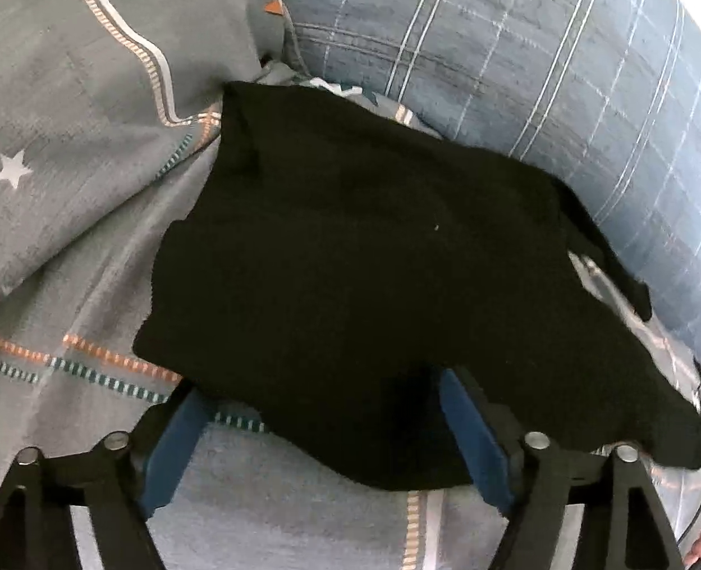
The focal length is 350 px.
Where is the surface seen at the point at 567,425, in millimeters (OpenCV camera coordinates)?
(110, 71, 137)

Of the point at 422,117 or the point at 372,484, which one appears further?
the point at 422,117

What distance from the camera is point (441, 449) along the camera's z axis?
11.9cm

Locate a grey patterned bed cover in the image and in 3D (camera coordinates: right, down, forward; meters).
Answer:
[36, 224], at (-0.130, -0.024, 0.097)

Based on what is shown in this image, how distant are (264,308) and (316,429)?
4.7 centimetres

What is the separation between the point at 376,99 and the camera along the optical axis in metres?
0.318

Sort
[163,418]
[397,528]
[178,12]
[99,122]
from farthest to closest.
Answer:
[178,12], [99,122], [397,528], [163,418]

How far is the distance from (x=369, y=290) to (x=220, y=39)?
23.6 centimetres

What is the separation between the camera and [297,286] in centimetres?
13.0

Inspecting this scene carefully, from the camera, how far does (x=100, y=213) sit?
12.5 centimetres

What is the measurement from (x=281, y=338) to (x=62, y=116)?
157 mm

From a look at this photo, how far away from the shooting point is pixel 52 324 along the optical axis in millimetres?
94

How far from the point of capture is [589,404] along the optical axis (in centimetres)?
14.6

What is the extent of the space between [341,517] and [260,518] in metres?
0.027

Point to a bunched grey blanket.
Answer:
(64, 22)

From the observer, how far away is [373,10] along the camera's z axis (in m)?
0.272

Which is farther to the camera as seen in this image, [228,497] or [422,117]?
[422,117]

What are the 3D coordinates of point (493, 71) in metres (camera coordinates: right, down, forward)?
(0.156, -0.222, 0.291)

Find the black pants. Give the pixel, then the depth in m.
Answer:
(356, 258), 0.145 m

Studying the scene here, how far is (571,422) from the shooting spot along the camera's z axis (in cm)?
13.8
